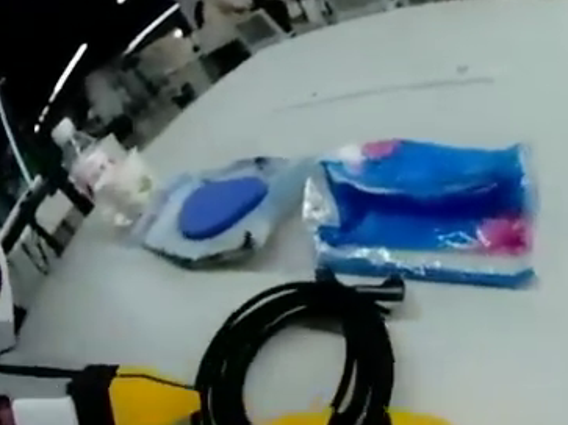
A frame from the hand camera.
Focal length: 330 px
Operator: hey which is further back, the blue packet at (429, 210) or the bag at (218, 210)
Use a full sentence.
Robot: Of the blue packet at (429, 210) and the bag at (218, 210), the one sitting further away is the bag.
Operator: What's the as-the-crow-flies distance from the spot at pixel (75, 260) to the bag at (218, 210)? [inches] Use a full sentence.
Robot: The distance separating the spot at pixel (75, 260) and the bag at (218, 210) is roughly 15 in.
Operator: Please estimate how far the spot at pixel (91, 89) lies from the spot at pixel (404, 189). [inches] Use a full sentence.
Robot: The vector from the spot at pixel (91, 89) to the spot at pixel (404, 189) has a length of 221 in.
